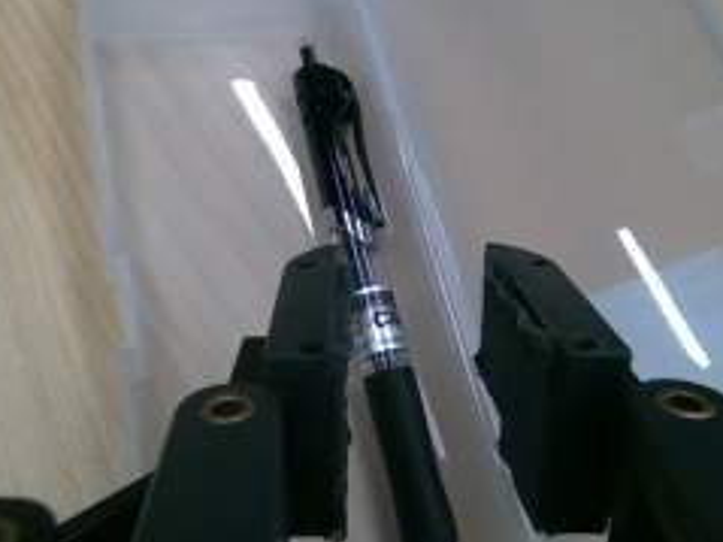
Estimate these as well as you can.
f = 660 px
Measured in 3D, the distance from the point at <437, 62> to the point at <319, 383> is 5.5 in.
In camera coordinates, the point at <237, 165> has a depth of 6.7 in.
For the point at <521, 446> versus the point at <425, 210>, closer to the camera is the point at <521, 446>.
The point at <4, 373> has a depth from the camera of 5.4 in.
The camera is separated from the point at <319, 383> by 3.0 in.
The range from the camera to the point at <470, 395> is 6.1 in.
